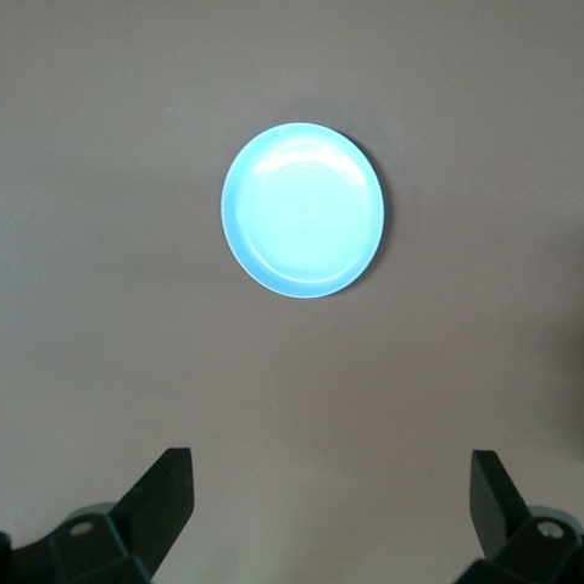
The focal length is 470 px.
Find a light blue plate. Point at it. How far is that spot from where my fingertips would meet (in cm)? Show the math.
Where the fingertips would meet: at (331, 476), depth ~ 16.4 cm
Light blue plate: at (301, 194), depth ~ 51.2 cm
Ahead = object depth - fingertip depth = 51.2 - 16.4 = 34.8 cm
Right of the fingertips ~ -5.4 cm
Down from the fingertips ~ -17.4 cm
Straight-line distance = sqrt(ahead**2 + right**2 + down**2) = sqrt(34.8**2 + (-5.4)**2 + (-17.4)**2) = 39.3 cm
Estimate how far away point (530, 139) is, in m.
0.452
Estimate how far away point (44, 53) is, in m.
0.564
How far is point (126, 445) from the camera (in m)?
0.665
